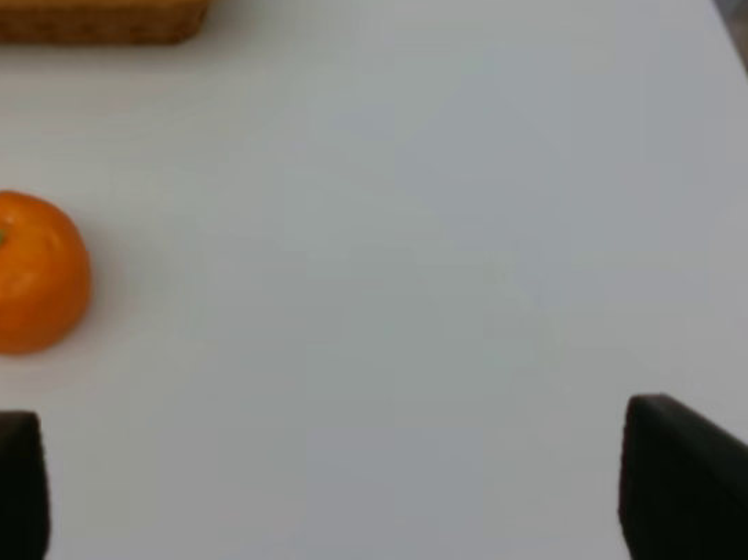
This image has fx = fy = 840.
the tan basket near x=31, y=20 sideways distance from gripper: Left 14.0 cm.
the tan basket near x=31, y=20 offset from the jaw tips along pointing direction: 36.6 cm.
